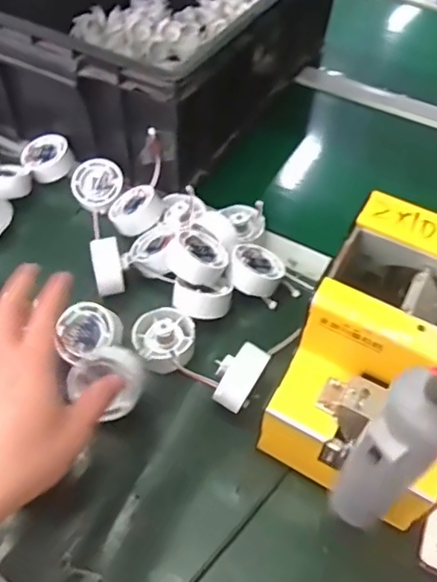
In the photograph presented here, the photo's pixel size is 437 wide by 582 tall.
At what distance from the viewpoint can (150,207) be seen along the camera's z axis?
57.0 centimetres

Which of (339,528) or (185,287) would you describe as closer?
(339,528)

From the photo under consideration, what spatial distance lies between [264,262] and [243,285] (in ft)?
0.130

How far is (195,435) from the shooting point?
1.504 ft

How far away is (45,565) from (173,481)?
4.11 inches

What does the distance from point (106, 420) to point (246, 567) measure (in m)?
0.148

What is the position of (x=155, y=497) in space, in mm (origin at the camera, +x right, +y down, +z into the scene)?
(-48, 157, 429)

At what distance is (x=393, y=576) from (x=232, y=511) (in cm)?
12.0

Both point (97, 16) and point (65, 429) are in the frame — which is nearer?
point (65, 429)

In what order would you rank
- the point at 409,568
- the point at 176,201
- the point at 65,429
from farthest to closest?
the point at 176,201 > the point at 409,568 > the point at 65,429

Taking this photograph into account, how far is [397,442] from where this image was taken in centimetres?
22.7

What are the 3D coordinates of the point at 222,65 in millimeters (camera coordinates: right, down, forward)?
(5, -238, 553)

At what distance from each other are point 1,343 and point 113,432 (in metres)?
0.132

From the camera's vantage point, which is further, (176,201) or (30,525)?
(176,201)

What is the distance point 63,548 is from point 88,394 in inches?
4.80

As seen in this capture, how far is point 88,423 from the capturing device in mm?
347

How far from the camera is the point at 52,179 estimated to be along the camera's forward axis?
626 mm

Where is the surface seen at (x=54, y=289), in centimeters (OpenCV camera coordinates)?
(-11.3, -0.1, 37.5)

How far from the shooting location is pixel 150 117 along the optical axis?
531 millimetres

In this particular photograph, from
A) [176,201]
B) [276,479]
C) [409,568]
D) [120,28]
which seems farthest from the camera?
[120,28]

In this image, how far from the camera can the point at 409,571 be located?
40.1 centimetres

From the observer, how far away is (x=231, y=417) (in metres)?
0.470

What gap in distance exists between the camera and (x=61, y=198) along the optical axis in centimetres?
64.7
